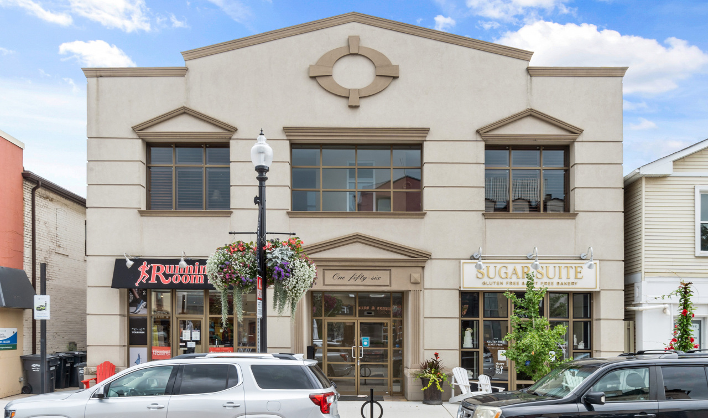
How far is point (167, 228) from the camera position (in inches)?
569

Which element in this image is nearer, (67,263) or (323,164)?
(323,164)

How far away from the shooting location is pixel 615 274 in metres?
14.3

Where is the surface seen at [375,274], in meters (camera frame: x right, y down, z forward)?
(0.56, 1.70, 14.40)

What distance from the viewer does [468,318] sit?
14500 mm

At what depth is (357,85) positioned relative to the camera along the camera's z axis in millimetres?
14742

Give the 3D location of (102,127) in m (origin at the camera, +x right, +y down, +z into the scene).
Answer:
(-6.67, -2.17, 14.61)

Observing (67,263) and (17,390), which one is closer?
(17,390)

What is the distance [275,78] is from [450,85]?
4677 millimetres

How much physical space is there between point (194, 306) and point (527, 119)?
10.1 m

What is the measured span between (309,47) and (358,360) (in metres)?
8.49

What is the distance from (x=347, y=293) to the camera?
1487cm

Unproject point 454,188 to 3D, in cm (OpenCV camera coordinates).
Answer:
(265, -54, 1456)

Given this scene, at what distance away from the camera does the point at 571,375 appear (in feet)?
26.9

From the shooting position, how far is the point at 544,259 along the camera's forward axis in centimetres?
1433

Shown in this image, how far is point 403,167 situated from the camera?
15031 millimetres

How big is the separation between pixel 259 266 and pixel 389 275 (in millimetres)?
5807

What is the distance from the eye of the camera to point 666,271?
46.9 feet

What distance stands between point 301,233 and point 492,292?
5264 millimetres

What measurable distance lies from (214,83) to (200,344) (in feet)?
22.7
